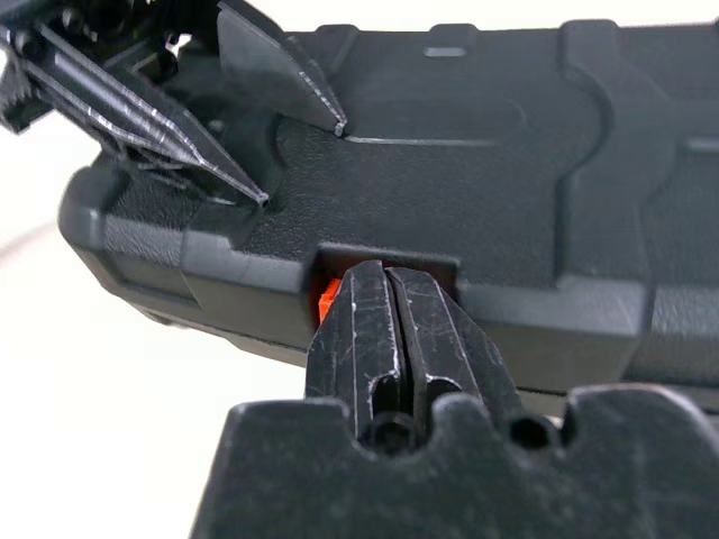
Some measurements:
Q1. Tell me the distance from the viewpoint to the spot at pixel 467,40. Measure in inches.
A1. 6.4 in.

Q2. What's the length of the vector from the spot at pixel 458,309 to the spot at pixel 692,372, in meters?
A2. 0.060 m.

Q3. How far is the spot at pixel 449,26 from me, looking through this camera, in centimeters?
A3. 17.2 cm.

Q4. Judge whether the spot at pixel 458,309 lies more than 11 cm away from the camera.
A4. Nope.

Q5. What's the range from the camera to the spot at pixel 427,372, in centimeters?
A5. 6.3 cm.

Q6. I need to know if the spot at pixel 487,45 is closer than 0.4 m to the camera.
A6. Yep.

